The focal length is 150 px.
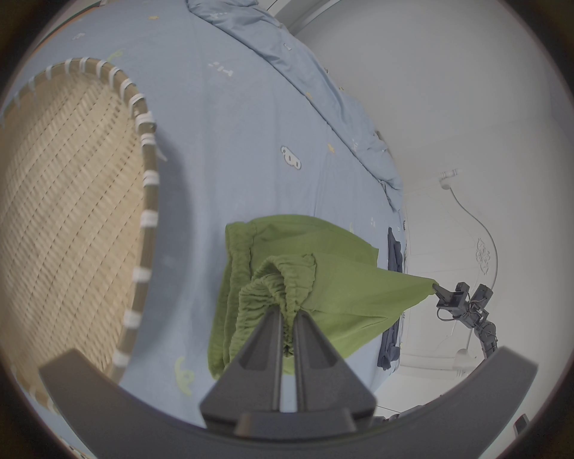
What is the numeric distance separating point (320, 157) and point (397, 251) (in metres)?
0.66

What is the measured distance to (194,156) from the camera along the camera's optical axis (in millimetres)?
155

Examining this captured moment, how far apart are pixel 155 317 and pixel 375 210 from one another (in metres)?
0.69

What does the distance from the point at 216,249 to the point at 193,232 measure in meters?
0.03

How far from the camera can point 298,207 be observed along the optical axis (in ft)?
0.85

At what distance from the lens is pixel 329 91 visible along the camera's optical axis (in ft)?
1.30

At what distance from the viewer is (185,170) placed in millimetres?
147

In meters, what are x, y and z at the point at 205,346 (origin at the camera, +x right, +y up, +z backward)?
(-0.087, -0.125, -0.128)

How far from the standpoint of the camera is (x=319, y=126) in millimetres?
377

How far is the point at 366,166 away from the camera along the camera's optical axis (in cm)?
57.3

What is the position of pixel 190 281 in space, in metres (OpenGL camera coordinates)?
(-0.097, -0.053, -0.135)

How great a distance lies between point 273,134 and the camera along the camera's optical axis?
9.84 inches

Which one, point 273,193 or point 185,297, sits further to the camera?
point 273,193

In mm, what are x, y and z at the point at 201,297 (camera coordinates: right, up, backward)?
(-88, -71, -139)

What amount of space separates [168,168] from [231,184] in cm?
7.7

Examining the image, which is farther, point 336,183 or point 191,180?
point 336,183

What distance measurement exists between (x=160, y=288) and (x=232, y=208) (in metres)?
0.12

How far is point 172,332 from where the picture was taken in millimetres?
112

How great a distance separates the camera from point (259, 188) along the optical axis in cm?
21.2

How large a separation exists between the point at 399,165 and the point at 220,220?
1848 millimetres

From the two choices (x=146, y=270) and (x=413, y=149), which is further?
(x=413, y=149)

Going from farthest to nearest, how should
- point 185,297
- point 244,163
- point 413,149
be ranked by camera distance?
1. point 413,149
2. point 244,163
3. point 185,297

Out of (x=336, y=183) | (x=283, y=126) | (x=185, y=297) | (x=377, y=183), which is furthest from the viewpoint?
(x=377, y=183)
